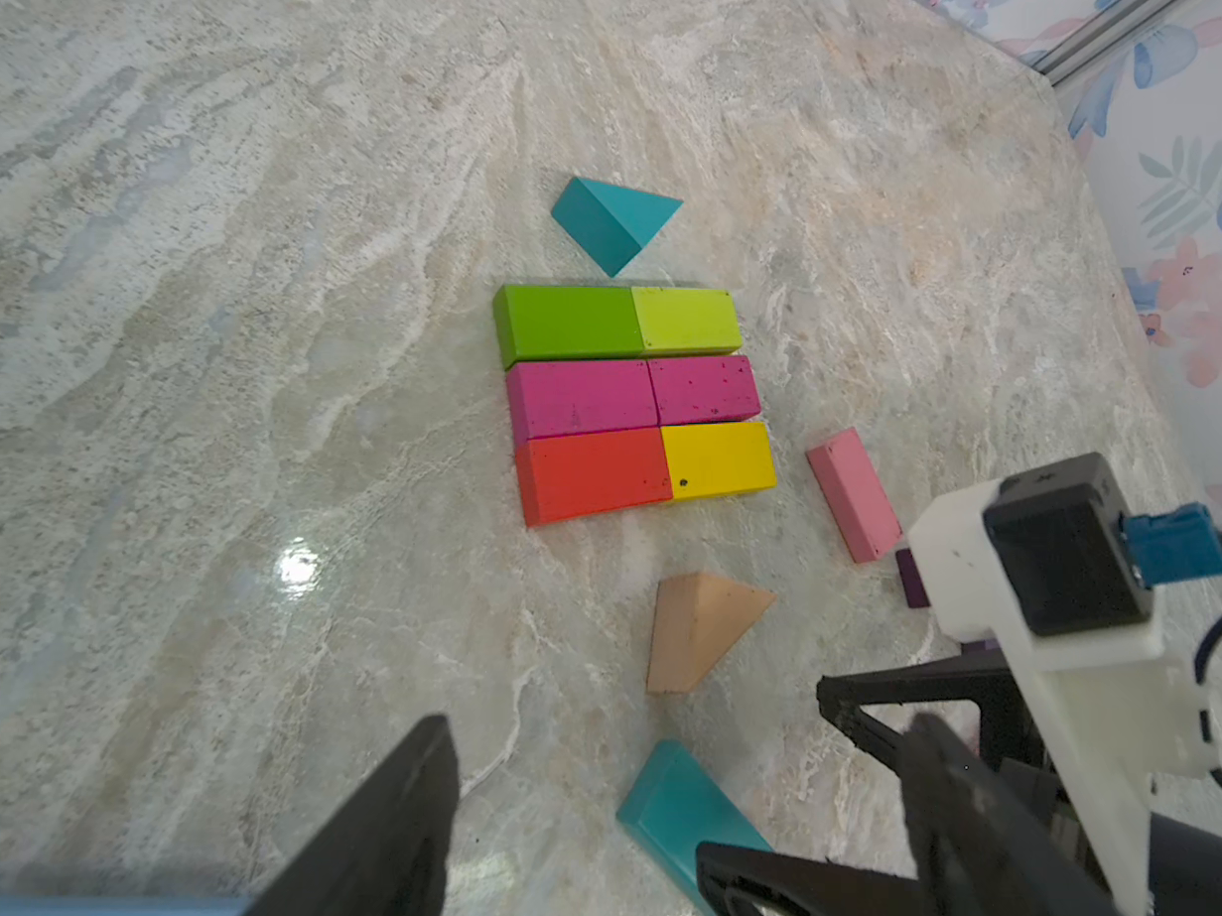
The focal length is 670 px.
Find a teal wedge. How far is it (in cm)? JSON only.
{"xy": [611, 220], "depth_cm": 29.5}
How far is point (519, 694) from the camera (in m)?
0.234
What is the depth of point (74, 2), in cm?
22.7
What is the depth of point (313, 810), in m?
0.192
